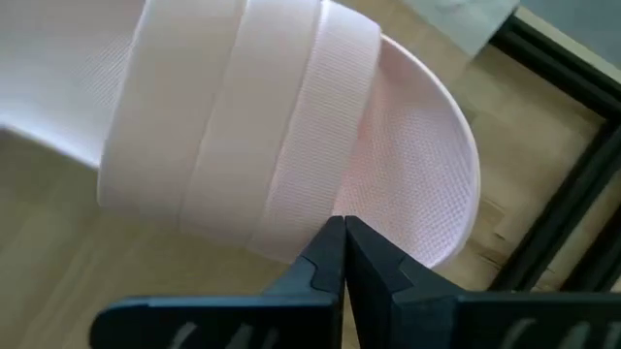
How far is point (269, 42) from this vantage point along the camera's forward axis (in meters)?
0.100

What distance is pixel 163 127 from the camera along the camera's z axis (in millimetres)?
98

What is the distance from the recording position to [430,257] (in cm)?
11.3

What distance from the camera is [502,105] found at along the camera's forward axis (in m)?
0.290

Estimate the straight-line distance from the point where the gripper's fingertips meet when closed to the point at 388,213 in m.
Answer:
0.023

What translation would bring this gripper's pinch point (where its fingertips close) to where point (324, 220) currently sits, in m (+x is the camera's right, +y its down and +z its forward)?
(-0.008, -0.004, -0.004)

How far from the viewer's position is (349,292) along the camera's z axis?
93 mm

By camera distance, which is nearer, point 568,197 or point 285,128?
point 285,128

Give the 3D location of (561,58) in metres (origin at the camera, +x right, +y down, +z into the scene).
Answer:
(0.216, -0.104, 0.276)

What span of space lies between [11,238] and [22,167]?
3.7 centimetres

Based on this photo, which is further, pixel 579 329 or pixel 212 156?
pixel 212 156

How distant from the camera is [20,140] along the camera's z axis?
158 millimetres

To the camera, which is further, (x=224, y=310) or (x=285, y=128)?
(x=285, y=128)

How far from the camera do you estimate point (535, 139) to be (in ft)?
0.949

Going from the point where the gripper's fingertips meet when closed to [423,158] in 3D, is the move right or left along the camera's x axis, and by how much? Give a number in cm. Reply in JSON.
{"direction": "right", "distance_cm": 3.0}

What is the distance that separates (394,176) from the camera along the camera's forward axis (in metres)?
0.124

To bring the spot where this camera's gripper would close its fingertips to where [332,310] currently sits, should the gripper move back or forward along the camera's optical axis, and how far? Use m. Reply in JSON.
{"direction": "back", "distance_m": 0.072}

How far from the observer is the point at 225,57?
9.9 cm

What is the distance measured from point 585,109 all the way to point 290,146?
0.320 m

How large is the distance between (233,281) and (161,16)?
12.1cm

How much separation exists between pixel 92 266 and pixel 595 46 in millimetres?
410

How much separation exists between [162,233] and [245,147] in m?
0.089

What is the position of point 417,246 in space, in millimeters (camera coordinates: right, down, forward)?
(37, 26, 116)

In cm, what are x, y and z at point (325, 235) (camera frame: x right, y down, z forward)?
(0.3, 1.6, 8.8)

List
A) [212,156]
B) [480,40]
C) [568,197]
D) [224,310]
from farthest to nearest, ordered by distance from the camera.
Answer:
[568,197] → [480,40] → [212,156] → [224,310]

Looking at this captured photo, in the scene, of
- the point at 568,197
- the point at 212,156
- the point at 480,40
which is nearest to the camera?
the point at 212,156
